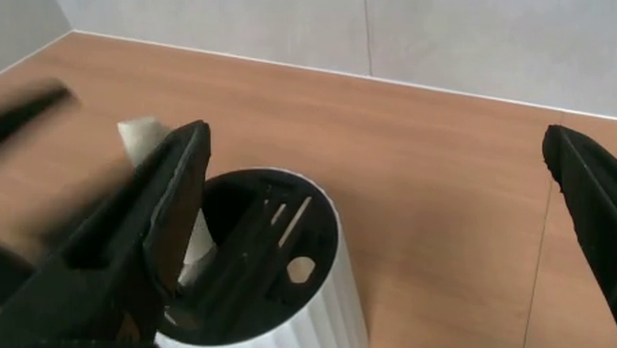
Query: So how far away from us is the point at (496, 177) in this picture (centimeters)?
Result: 57.5 cm.
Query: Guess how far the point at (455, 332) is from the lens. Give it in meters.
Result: 0.447 m.
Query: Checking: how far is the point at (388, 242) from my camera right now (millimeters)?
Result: 538 mm.
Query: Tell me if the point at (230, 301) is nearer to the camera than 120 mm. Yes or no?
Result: No.
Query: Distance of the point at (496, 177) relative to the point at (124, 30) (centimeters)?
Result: 84.8 cm.
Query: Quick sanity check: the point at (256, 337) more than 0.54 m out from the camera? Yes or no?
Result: No.
